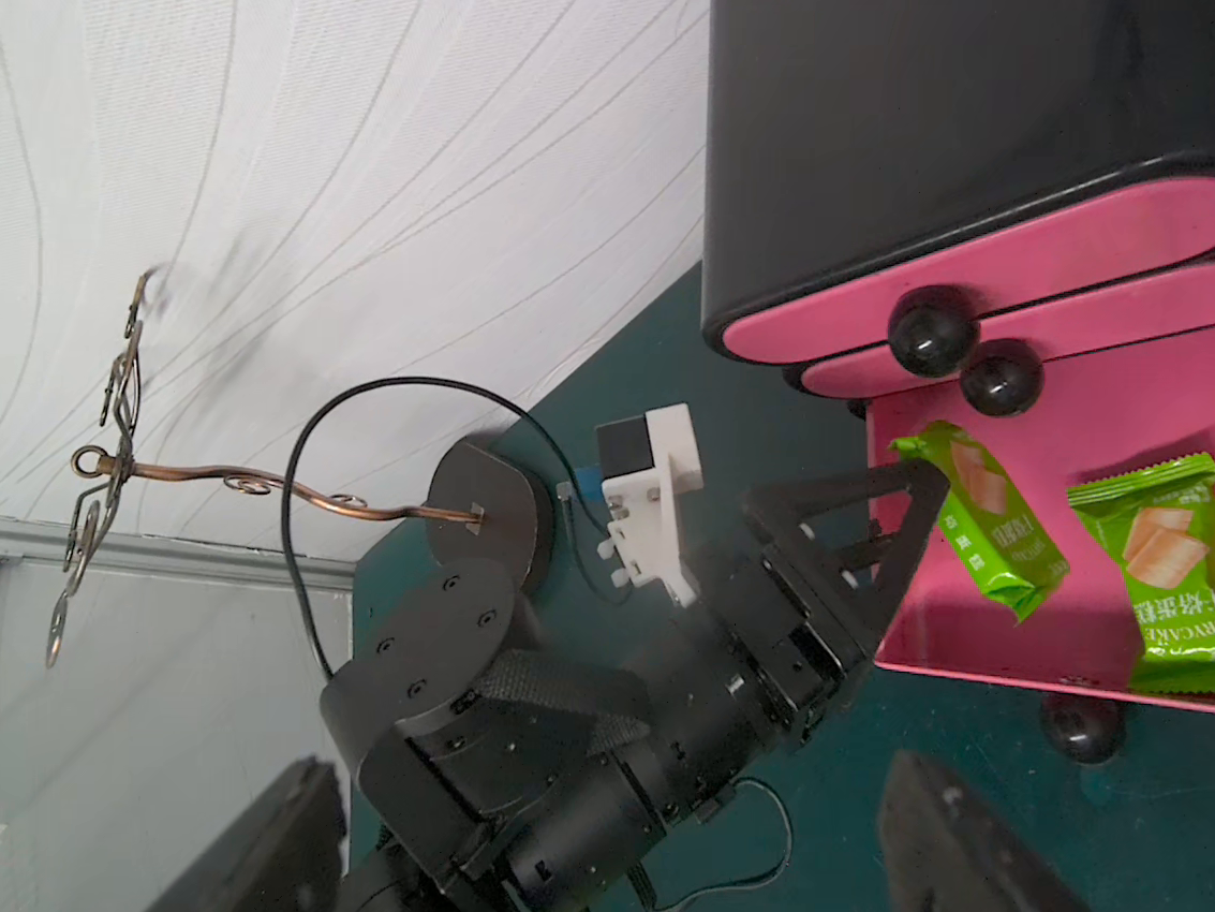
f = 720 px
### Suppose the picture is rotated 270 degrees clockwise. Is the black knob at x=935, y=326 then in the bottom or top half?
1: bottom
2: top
2: top

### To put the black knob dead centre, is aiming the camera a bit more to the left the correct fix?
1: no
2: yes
1: no

